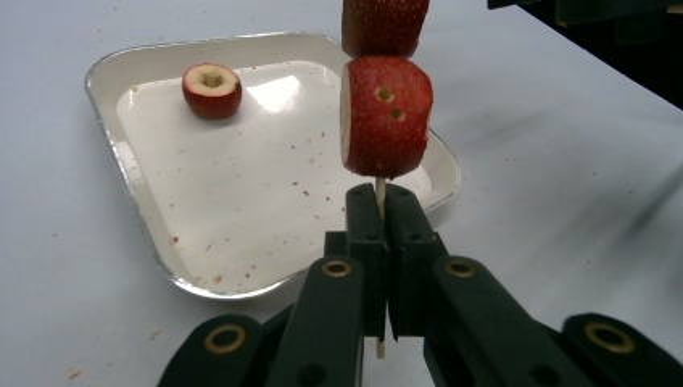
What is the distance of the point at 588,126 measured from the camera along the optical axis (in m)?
0.288

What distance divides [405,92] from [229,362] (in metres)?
0.063

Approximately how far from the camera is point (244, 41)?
211 mm

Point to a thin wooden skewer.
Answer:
(379, 189)

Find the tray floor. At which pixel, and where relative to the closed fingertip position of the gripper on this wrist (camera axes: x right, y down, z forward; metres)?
(244,200), offset (-0.054, -0.004, 0.045)

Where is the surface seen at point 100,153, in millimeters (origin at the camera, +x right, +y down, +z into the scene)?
(-110, -18, 159)

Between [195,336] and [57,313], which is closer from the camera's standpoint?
[195,336]

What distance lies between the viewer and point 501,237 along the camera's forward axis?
0.612 feet

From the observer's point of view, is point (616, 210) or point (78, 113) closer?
point (78, 113)

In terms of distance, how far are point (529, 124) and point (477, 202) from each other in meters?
0.110

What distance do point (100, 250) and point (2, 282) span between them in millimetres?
29

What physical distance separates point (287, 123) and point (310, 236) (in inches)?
2.87

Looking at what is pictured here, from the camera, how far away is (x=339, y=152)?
0.192 m

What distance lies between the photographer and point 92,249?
0.434ft

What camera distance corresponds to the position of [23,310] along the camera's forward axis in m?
0.115

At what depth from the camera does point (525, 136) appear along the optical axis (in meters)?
0.255

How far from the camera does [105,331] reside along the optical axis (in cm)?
11.7

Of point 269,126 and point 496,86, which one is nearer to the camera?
point 269,126

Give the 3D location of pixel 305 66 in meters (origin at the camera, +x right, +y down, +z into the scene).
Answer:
(-0.025, -0.086, 0.236)
